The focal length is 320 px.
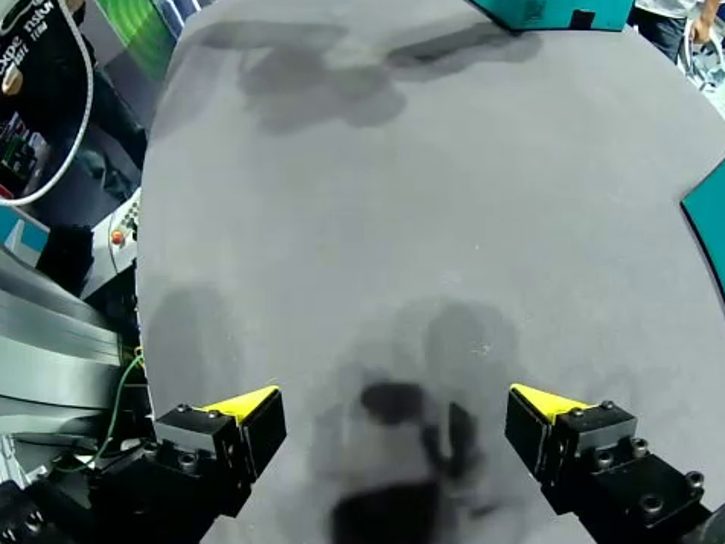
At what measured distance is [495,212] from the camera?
0.268 meters

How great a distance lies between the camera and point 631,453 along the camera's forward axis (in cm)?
5.4

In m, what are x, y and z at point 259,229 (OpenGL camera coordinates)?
(-0.102, 0.042, -0.307)

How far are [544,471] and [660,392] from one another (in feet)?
0.778

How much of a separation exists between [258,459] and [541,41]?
1.895ft

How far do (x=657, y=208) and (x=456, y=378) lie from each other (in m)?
0.290

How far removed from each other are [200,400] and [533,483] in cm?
29.9

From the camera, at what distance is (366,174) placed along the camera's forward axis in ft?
1.003

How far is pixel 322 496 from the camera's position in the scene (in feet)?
0.704

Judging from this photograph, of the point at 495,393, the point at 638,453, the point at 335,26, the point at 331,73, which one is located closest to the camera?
the point at 638,453

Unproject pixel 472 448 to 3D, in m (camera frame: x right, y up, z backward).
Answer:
(0.081, -0.135, -0.208)

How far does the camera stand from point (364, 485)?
0.213m

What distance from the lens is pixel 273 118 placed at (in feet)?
1.192

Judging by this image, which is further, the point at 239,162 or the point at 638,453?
the point at 239,162

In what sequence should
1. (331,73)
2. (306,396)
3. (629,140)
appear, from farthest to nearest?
(331,73) > (629,140) > (306,396)

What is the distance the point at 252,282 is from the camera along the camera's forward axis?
0.949ft

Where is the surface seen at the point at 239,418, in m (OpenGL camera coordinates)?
(-0.037, -0.042, -0.083)

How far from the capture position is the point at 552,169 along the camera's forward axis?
27.3 centimetres

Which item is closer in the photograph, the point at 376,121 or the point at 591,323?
the point at 591,323

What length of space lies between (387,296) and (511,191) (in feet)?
0.499

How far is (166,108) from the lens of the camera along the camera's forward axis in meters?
0.440

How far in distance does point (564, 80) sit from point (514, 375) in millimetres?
384

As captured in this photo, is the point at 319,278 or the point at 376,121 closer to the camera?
the point at 319,278
